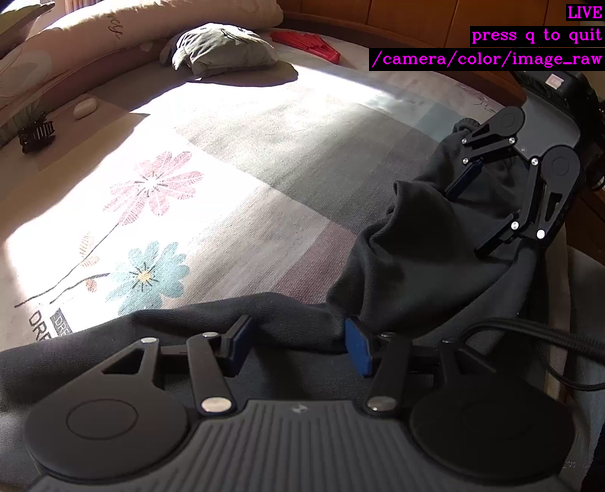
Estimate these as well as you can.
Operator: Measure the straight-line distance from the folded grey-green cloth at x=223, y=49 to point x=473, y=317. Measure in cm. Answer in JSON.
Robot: {"answer_cm": 51.7}
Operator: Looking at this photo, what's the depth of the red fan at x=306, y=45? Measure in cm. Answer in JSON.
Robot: {"answer_cm": 56.6}
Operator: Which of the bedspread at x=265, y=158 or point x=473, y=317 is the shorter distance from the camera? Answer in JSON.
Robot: {"answer": "point x=473, y=317"}
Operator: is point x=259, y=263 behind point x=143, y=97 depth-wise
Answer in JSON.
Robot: {"answer": false}
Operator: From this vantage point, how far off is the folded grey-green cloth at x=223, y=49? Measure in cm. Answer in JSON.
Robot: {"answer_cm": 37.9}
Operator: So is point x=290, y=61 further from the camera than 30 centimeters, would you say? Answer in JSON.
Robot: {"answer": true}
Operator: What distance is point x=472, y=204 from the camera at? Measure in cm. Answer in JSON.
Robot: {"answer_cm": 26.3}
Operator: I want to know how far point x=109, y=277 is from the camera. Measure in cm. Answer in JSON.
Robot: {"answer_cm": 18.7}
